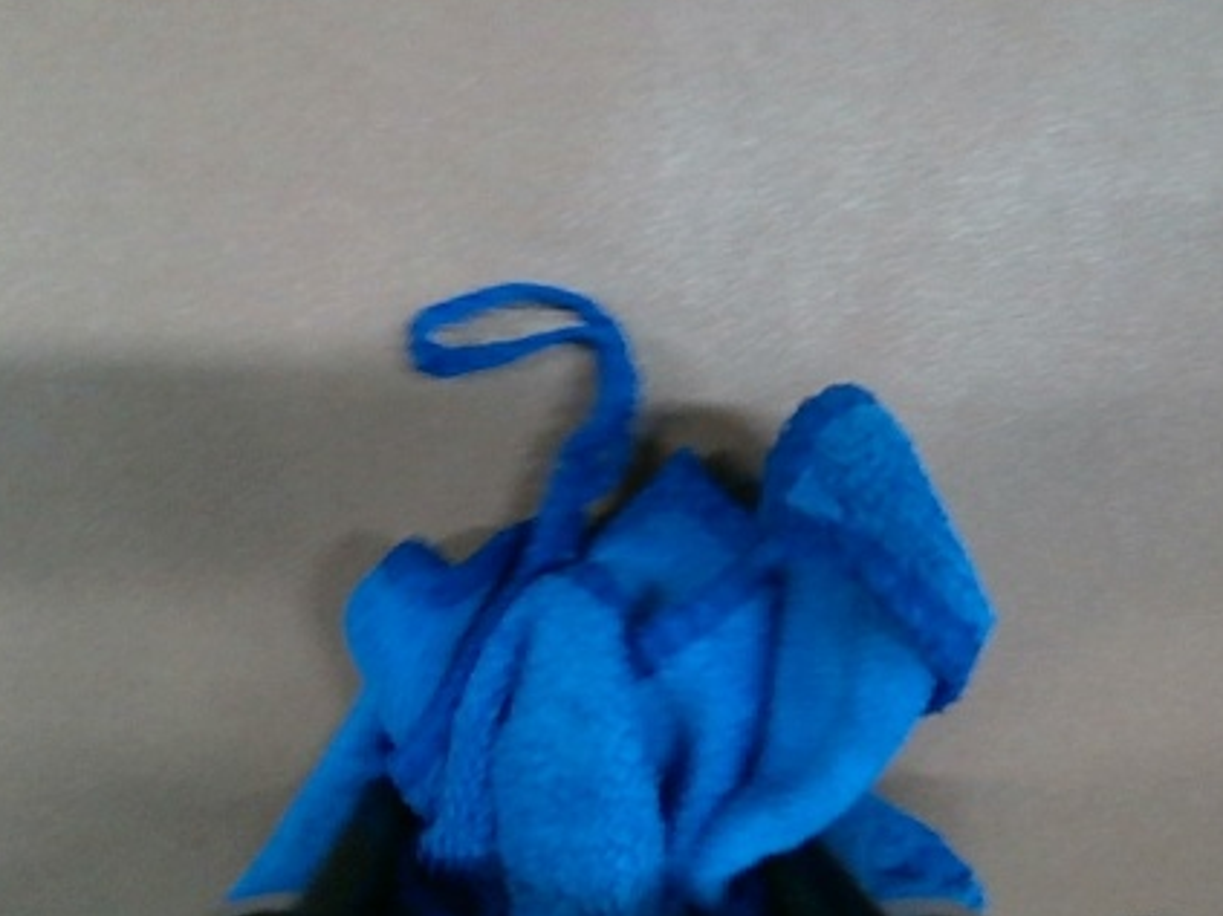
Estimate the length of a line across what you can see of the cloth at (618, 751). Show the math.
Real size ≈ 7.5 cm
Edges: (361, 670), (954, 857)
Size in pixels = √((954 - 361)² + (857 - 670)²) = 622 px
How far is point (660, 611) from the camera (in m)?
0.129
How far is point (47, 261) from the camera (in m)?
0.140
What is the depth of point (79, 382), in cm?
14.1
